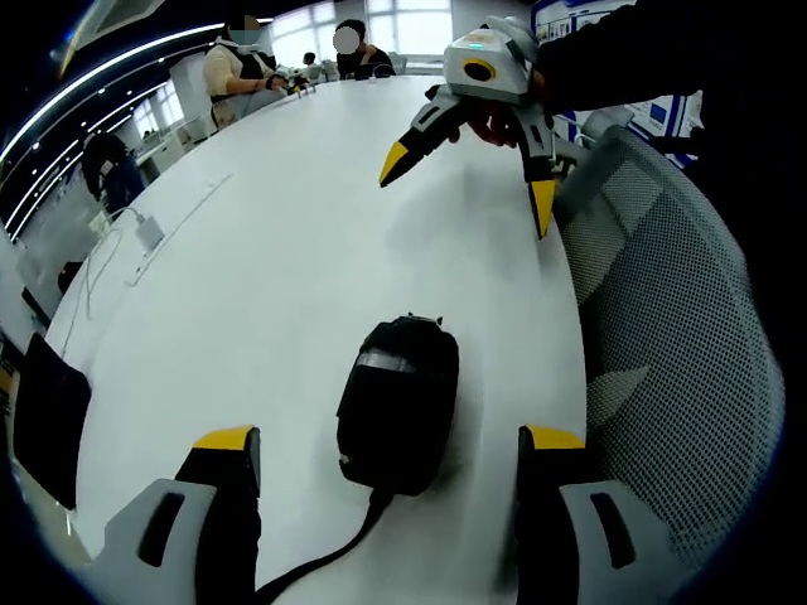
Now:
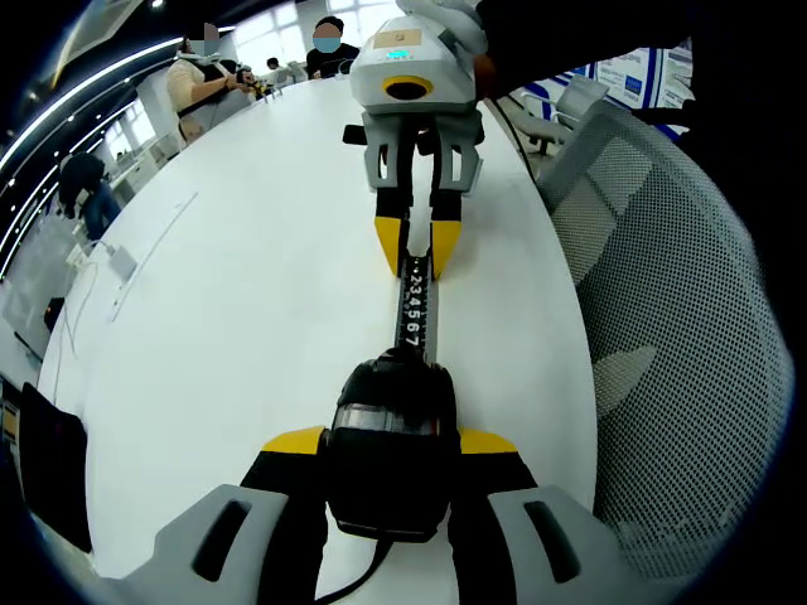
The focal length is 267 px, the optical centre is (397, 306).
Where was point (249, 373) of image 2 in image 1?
[263, 343]
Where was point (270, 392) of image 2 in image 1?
[281, 362]
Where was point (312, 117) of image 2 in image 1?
[345, 116]
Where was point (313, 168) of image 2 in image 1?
[343, 164]
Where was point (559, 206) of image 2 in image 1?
[572, 221]
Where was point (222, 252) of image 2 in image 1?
[249, 232]
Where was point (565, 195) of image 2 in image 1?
[579, 212]
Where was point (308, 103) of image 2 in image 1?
[342, 103]
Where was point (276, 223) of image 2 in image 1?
[304, 212]
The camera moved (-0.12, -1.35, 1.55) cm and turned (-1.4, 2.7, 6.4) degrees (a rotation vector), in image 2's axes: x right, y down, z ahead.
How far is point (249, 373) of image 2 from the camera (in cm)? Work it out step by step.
Same point in image 1: (263, 343)
Lens distortion: too large to triangulate
Depth by eye ≈ 18.1 cm
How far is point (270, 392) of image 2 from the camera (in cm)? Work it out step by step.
Same point in image 1: (281, 362)
Lens distortion: too large to triangulate
Depth by eye ≈ 17.3 cm
